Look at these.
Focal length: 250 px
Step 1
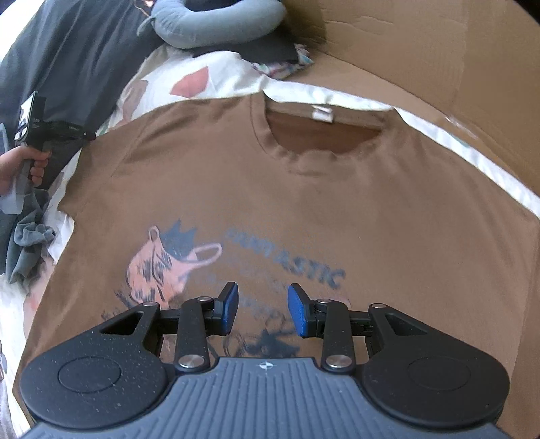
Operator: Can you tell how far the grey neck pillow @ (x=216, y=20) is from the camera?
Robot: 13 inches
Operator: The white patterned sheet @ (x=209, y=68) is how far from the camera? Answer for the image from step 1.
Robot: 14 inches
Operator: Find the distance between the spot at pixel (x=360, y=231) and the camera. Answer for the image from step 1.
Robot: 8 inches
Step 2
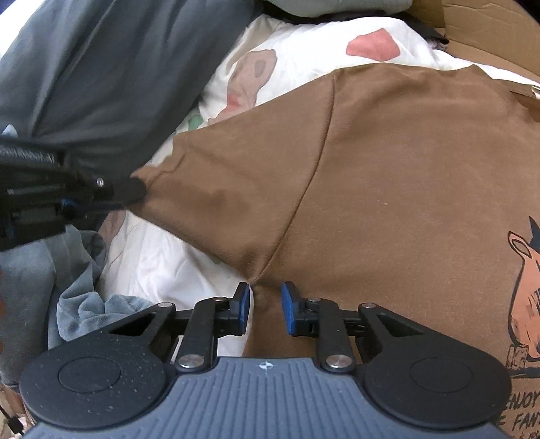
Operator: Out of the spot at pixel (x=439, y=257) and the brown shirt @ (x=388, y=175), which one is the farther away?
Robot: the brown shirt @ (x=388, y=175)
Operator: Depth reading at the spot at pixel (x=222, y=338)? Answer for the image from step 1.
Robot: 7 inches
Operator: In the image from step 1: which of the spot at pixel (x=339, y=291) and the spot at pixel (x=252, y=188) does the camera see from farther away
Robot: the spot at pixel (x=252, y=188)
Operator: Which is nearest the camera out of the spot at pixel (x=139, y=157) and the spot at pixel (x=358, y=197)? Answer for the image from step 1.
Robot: the spot at pixel (x=358, y=197)
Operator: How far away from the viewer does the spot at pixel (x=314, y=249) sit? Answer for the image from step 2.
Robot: 6 inches
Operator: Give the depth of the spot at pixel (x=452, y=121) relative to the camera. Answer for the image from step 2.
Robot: 7 inches
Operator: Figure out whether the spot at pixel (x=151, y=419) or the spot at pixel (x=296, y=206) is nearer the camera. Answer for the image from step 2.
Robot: the spot at pixel (x=151, y=419)
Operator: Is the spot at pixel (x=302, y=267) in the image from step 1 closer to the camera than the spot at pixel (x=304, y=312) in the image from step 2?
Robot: no
